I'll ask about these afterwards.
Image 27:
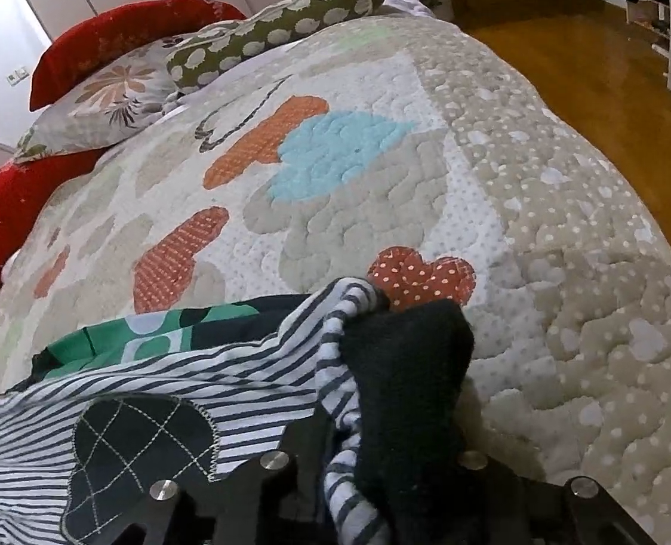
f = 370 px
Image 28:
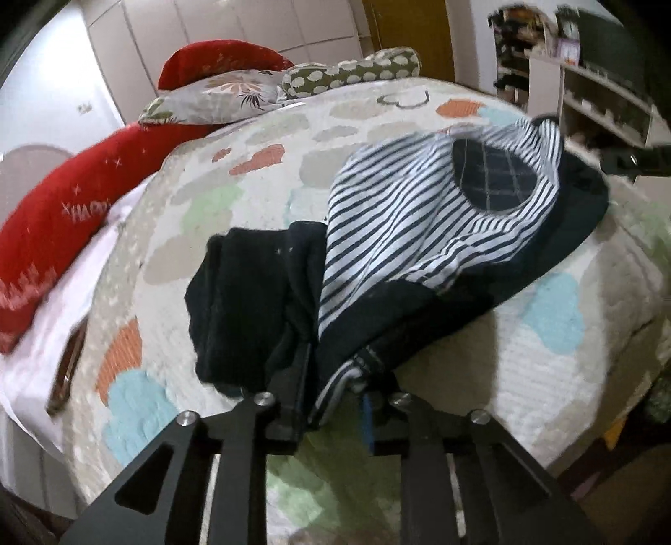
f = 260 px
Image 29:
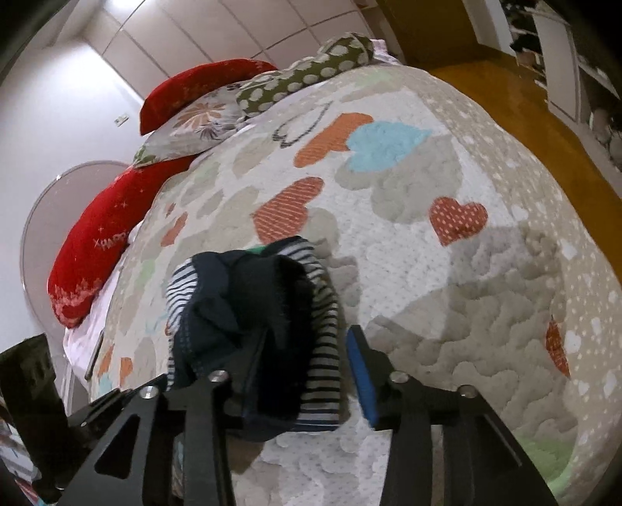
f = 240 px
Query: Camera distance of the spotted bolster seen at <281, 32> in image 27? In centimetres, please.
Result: About 50.3 centimetres
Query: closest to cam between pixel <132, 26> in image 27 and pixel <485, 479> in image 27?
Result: Pixel <485, 479> in image 27
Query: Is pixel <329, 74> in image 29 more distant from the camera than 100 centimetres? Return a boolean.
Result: False
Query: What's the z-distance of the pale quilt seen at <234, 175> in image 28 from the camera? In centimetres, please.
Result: About 32.0 centimetres
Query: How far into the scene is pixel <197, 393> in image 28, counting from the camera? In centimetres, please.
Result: About 13.6 centimetres
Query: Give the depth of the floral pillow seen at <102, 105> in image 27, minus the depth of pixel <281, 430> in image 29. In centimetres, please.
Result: 45.7 centimetres
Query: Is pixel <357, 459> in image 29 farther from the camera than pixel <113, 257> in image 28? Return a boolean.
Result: False
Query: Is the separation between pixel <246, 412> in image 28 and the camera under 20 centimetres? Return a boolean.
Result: True
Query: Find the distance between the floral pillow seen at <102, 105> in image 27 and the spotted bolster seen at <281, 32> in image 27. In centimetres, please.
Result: About 38.0 centimetres
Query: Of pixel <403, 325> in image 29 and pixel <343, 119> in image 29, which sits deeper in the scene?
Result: Pixel <343, 119> in image 29
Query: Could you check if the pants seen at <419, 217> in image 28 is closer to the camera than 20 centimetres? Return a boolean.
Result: True
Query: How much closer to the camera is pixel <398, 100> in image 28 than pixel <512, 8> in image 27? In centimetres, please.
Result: 133.7 centimetres
